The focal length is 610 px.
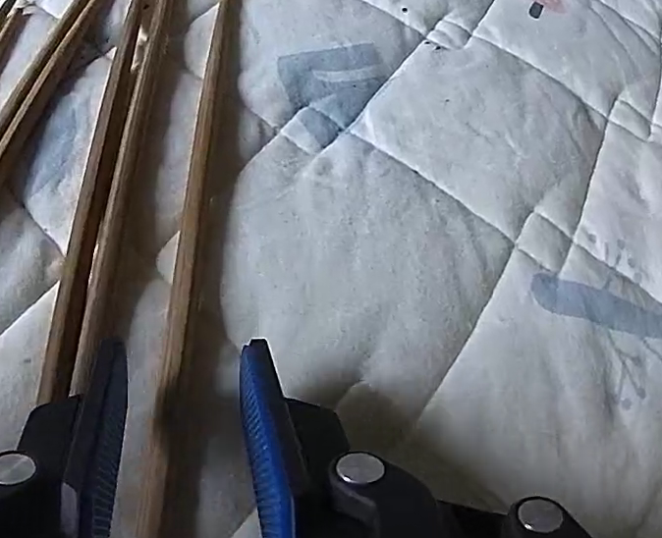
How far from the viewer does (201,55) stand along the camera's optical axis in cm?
21.0

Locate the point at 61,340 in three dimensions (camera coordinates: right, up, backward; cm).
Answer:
(-6.6, -1.9, -13.9)

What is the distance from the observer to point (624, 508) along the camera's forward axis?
5.11 inches

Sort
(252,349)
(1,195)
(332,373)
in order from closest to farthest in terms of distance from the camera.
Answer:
(252,349) → (332,373) → (1,195)

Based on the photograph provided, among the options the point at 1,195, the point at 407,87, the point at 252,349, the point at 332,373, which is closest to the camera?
the point at 252,349

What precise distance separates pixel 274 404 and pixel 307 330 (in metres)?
0.050

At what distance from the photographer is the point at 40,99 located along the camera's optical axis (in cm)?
18.6

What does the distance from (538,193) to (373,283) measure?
0.064 metres

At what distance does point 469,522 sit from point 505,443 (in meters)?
0.062

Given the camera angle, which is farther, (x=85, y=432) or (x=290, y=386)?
(x=290, y=386)

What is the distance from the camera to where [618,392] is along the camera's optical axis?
146 mm

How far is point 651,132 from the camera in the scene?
202 millimetres

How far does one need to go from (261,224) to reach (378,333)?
0.150 feet

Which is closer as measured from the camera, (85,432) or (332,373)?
(85,432)

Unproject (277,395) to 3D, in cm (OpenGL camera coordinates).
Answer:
(-0.9, -2.2, -10.5)

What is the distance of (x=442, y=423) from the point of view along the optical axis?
0.141 m

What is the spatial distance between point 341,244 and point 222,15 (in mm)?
113

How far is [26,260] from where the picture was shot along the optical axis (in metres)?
0.155

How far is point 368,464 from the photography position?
3.34 inches

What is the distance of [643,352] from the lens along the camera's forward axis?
0.153 meters

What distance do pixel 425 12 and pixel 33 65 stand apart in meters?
0.158

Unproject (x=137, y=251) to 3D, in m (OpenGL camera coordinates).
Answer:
(-0.053, 0.004, -0.161)

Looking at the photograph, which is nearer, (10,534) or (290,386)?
(10,534)
